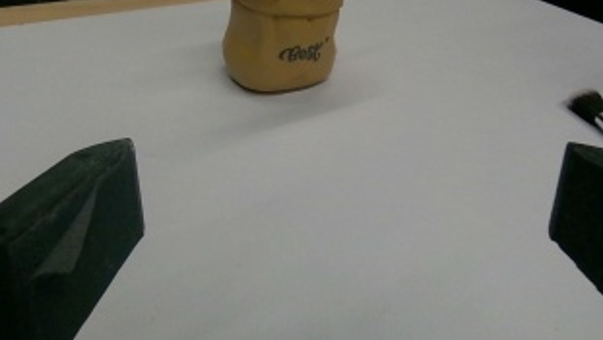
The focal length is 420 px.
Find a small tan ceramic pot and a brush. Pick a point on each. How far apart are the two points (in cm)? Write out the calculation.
Small tan ceramic pot: at (278, 41), depth ≈ 27.9 cm
Brush: at (588, 107), depth ≈ 31.8 cm
Gap across the image ≈ 23.7 cm
Depth gap = 31.8 - 27.9 = 3.9 cm
Distance = √(gap across the image² + depth gap²) = √(23.7² + 3.9²) = 24.0 cm
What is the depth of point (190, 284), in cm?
17.8
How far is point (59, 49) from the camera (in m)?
0.326
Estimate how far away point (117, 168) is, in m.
0.079
